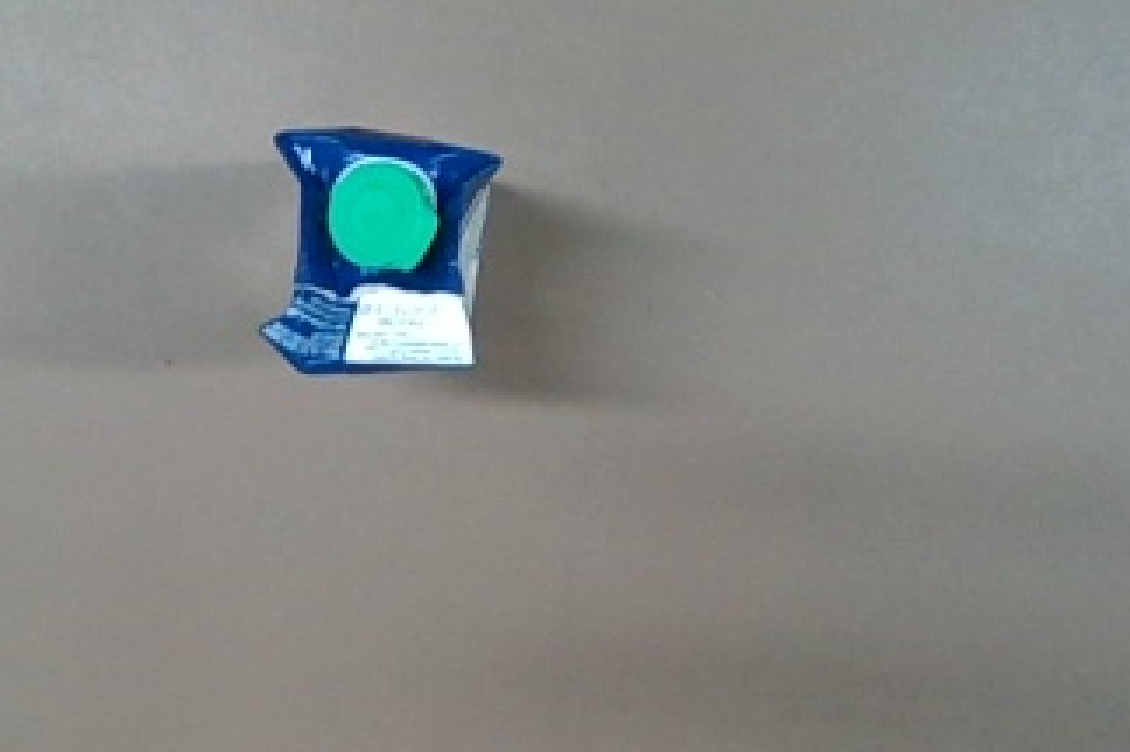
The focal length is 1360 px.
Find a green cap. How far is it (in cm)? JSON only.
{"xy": [386, 197], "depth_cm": 39.3}
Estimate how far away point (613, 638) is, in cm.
63.5
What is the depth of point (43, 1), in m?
0.579
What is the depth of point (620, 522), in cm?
62.2
